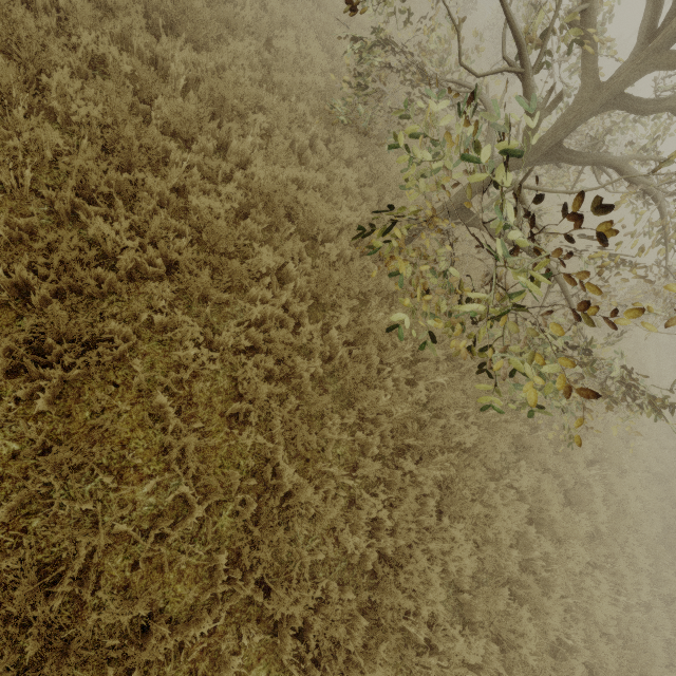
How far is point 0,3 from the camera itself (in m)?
4.44

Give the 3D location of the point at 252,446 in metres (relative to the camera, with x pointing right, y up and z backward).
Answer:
(-1.08, -1.38, -4.31)

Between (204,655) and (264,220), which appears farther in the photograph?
(264,220)

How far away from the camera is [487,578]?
17.8 feet

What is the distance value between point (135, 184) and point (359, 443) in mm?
4953

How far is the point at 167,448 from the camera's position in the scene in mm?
3822

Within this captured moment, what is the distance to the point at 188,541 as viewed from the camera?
3.61 meters

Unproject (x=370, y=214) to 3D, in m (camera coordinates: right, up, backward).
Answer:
(0.65, 2.50, -6.86)

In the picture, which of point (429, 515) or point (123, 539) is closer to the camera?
point (123, 539)

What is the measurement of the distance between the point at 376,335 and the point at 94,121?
15.8 feet

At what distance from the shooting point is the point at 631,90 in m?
33.2

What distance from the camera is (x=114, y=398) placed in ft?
12.3

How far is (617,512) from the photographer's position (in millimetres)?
7121

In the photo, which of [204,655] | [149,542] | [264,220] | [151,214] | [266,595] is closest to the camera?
[149,542]

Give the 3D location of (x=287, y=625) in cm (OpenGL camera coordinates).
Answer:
(-53, -306, -360)

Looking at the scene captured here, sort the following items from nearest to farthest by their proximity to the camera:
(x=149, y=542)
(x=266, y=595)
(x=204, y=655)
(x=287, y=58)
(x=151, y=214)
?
(x=149, y=542) < (x=204, y=655) < (x=266, y=595) < (x=151, y=214) < (x=287, y=58)

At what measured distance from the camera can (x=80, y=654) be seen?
9.62 ft

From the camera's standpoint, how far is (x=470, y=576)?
487cm

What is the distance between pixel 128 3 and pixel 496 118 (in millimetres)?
7369

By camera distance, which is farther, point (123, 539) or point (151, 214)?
point (151, 214)

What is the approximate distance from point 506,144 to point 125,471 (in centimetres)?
435

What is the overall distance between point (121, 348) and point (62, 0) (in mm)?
5252

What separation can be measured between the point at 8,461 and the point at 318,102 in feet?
24.4
